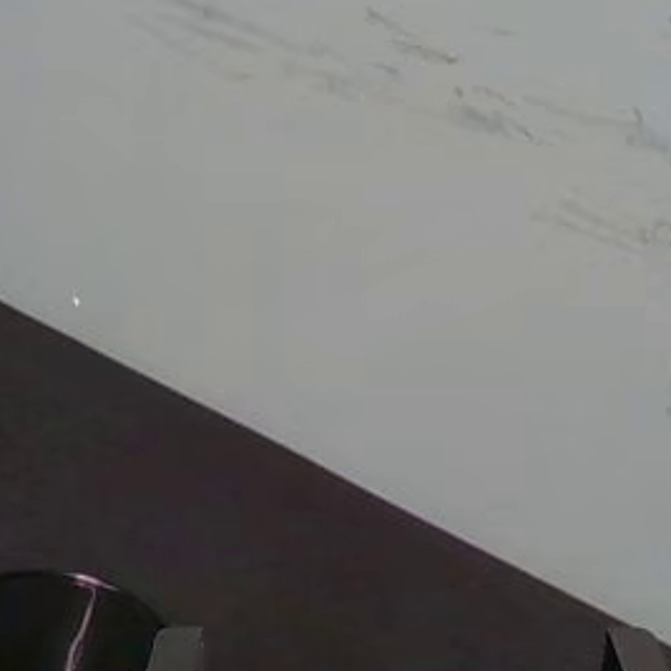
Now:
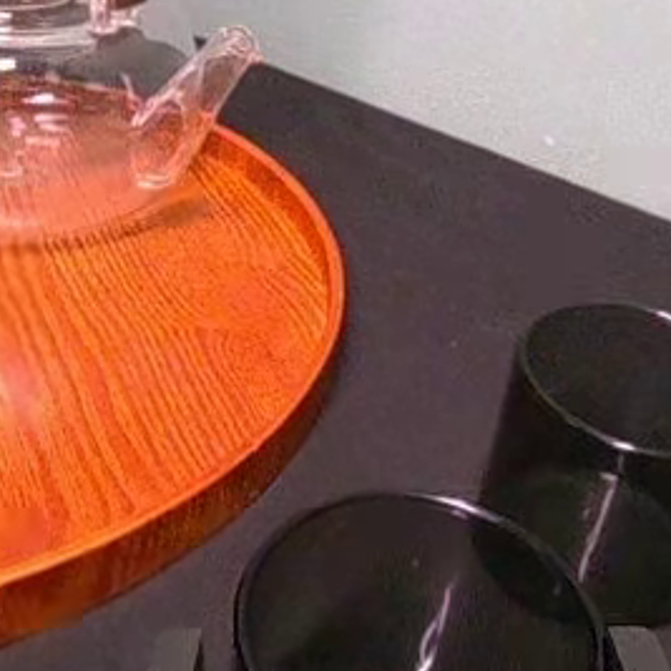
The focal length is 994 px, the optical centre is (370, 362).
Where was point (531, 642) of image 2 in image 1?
out of view
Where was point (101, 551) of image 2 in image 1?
out of view
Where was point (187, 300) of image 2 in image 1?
out of view
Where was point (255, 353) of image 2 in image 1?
out of view
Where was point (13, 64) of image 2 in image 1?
out of view
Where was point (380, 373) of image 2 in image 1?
out of view
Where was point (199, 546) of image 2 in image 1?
out of view
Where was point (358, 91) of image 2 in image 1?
out of view
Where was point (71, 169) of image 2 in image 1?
out of view
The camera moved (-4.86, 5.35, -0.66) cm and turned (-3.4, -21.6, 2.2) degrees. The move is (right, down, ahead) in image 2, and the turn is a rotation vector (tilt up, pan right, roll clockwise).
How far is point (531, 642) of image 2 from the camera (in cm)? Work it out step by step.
Same point in image 1: out of view, so can't triangulate
Depth by eye ≈ 18.9 cm
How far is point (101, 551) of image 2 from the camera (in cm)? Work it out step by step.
Same point in image 1: out of view, so can't triangulate
Depth by eye ≈ 22.9 cm
